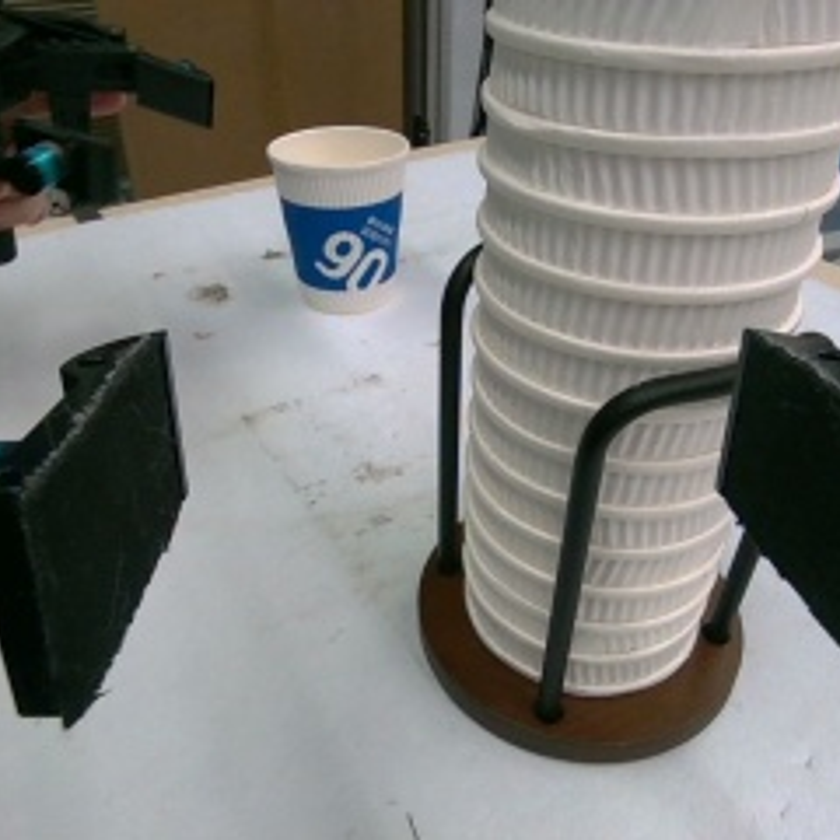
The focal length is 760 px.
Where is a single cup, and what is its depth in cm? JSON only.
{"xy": [344, 215], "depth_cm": 41.5}
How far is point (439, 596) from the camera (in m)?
0.260
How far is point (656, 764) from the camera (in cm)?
22.0
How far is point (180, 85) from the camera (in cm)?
35.2
